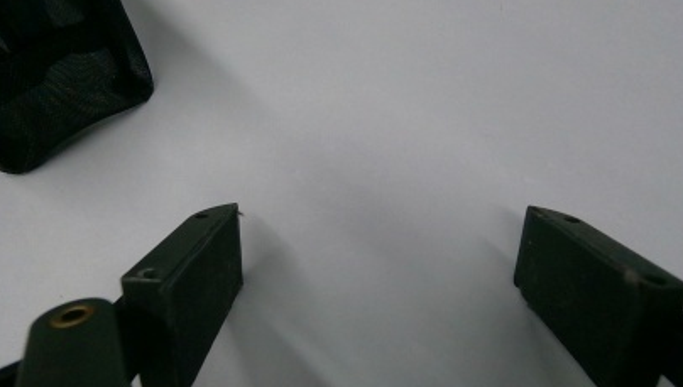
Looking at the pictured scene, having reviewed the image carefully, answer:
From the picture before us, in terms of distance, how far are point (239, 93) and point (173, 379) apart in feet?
0.342

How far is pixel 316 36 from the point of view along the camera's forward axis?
0.507 feet

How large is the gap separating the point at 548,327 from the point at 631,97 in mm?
108

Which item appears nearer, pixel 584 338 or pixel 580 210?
pixel 584 338

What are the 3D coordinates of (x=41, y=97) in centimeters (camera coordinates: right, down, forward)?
(-9.0, -2.9, 11.0)

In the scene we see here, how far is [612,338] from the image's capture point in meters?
0.063

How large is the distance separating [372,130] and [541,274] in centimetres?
7.1

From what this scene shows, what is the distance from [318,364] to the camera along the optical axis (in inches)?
3.65

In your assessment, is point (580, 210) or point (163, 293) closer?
point (163, 293)

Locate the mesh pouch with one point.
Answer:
[53, 88]

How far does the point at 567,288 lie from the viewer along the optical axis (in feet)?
0.242

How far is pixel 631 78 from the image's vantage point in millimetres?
141

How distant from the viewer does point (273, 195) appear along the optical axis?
11.7 cm

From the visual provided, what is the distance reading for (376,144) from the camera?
0.415ft

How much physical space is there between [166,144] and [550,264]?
121mm

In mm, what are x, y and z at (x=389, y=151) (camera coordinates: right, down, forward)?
(16, -14, 125)

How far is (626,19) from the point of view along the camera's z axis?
158mm

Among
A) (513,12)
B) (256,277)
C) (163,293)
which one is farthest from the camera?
(513,12)
